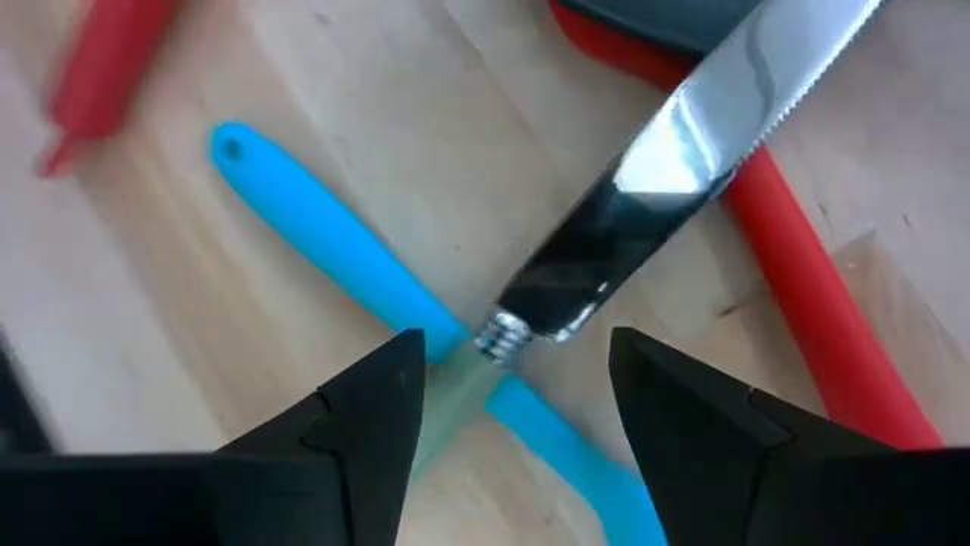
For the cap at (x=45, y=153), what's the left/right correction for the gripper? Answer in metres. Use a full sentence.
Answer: I can't spot any cap.
